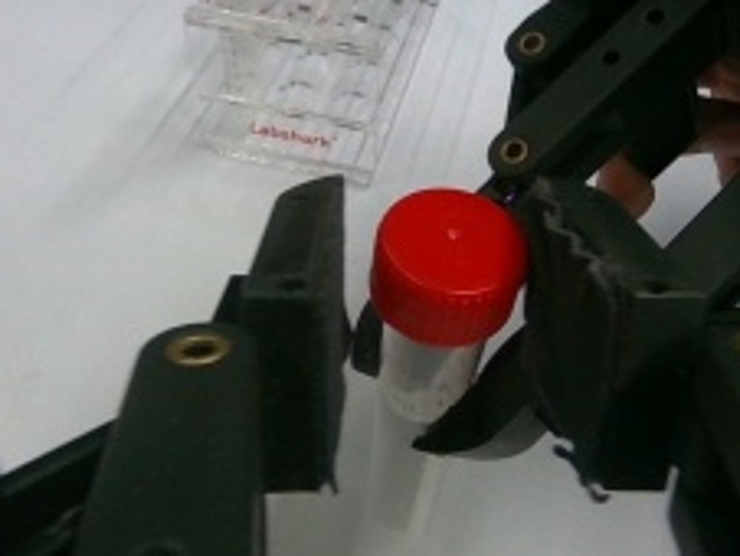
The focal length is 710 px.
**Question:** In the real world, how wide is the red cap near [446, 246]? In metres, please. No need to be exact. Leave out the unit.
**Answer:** 0.02

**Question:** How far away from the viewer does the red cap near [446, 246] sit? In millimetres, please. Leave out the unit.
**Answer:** 100

